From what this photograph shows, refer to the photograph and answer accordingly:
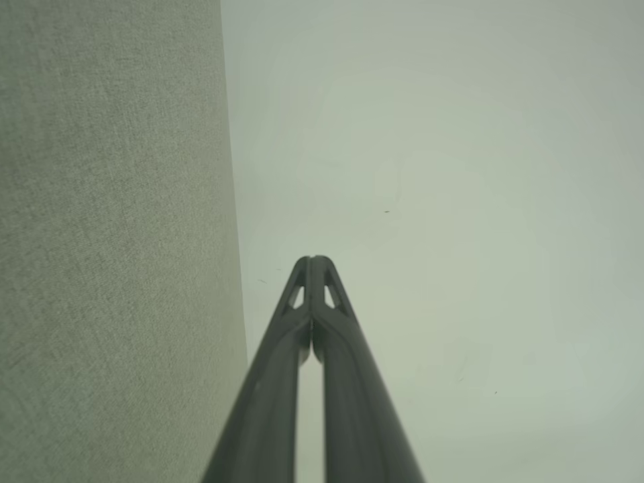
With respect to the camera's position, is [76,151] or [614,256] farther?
[614,256]

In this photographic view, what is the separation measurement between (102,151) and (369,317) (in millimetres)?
629

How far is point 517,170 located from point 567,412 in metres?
0.62

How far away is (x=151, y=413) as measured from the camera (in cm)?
21.4

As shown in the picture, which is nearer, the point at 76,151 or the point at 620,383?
the point at 76,151

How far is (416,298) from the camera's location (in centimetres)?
65.9

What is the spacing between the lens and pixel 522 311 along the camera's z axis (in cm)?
65.4

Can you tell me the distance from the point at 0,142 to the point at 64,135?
0.081ft

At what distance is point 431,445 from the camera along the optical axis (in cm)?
81.2

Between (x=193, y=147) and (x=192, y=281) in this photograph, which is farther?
(x=192, y=281)

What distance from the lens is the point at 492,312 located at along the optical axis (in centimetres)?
66.0

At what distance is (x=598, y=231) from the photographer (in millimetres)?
561

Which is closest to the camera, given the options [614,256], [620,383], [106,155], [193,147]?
[106,155]

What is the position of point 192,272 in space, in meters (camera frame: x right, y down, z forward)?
(-0.099, 0.024, 0.243)

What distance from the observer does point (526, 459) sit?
2.740ft

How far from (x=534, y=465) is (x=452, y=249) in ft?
2.26

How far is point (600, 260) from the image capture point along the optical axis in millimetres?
586

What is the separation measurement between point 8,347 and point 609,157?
0.70m

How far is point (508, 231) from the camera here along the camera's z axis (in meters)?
0.58

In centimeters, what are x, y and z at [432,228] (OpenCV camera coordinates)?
(19.9, -2.4, 60.1)

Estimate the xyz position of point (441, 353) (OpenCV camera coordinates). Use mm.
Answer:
(250, 235, 700)

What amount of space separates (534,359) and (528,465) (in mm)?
365

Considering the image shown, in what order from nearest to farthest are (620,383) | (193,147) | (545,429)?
(193,147) < (620,383) < (545,429)
